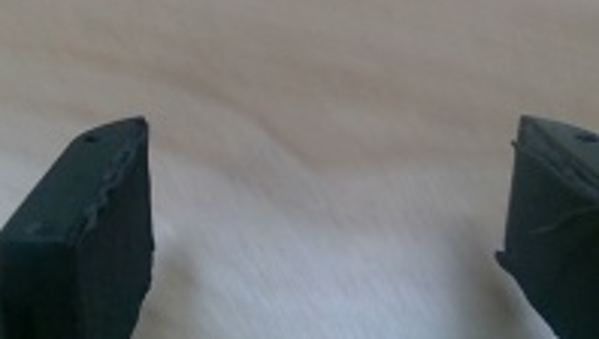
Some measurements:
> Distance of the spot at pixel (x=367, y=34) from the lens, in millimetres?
Estimated at 139 millimetres.
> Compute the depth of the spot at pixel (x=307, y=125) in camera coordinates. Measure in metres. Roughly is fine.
It's 0.13 metres away.
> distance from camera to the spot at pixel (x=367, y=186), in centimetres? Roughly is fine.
Close to 12 centimetres.
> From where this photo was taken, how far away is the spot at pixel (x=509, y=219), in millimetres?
Around 113 millimetres.
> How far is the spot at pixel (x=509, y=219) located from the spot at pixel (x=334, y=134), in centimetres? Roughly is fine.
It comes to 4 centimetres.
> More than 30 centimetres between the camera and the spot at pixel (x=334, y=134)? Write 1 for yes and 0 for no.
0
